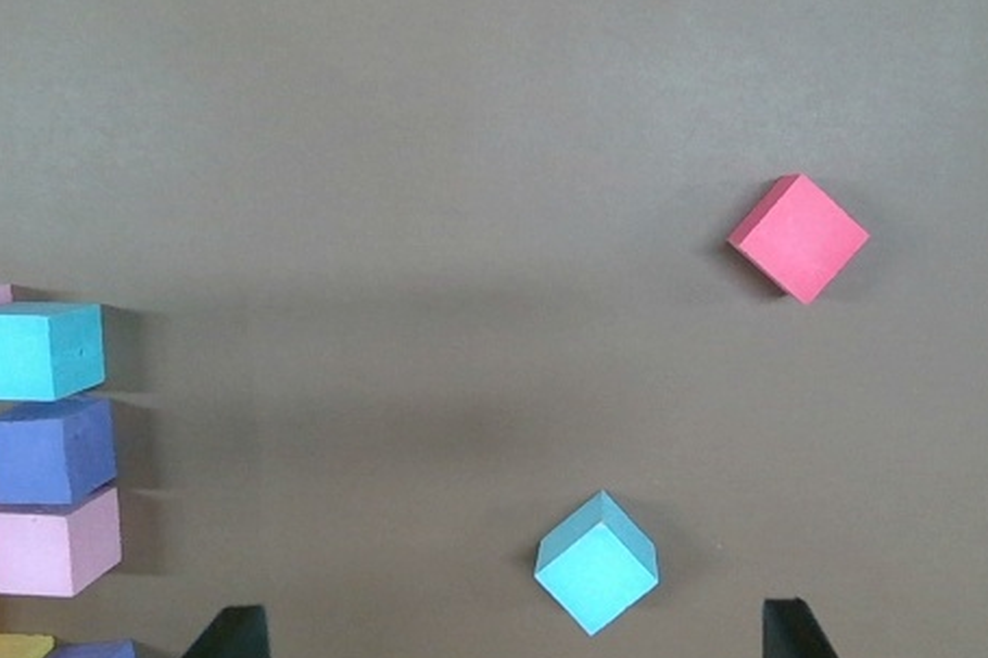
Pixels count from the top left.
Input: is the blue cube at (596,565) more right than the gripper fingers
Answer in JSON.
Output: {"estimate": true}
Input: How much does the wrist need to advance for the fingertips to be even with the blue cube at (596,565), in millimeters? Answer in JSON.
Output: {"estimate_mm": 383}
